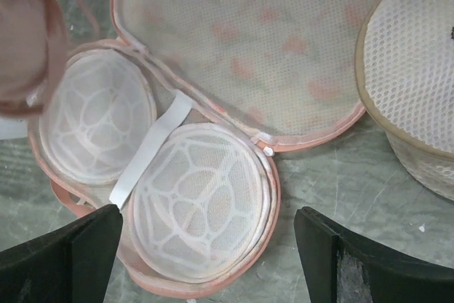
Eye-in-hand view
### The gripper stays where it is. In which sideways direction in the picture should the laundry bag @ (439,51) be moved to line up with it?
Left.

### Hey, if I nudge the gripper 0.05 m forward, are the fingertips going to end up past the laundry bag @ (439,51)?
No.

